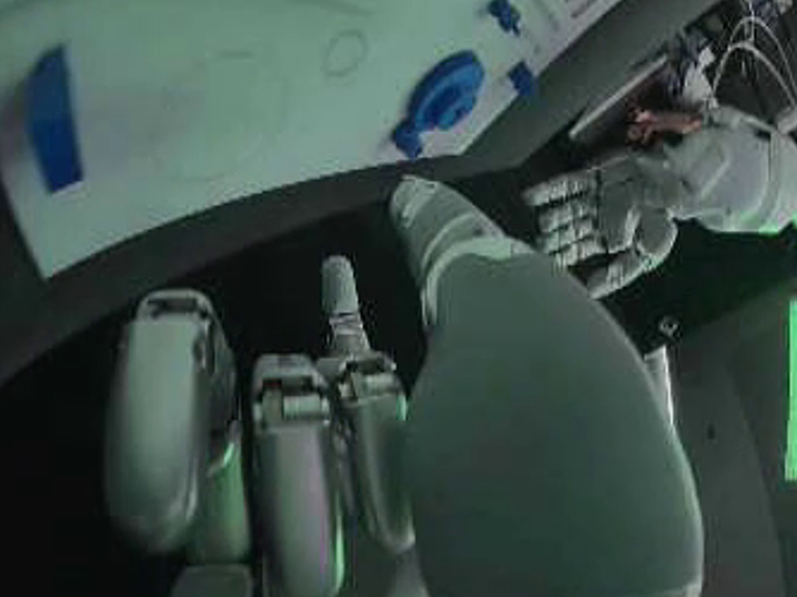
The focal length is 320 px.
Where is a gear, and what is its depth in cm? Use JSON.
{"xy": [447, 99], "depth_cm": 20.0}
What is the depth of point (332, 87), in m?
0.143
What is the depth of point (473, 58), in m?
0.185
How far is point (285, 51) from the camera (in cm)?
10.5
